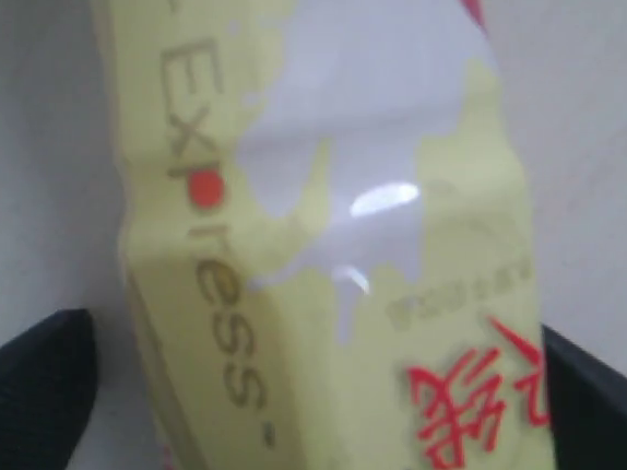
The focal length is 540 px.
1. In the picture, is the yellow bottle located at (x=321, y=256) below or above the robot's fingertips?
The yellow bottle located at (x=321, y=256) appears above the robot's fingertips in the picture.
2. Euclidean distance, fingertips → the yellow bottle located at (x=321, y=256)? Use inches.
The yellow bottle located at (x=321, y=256) is 2.6 in away.
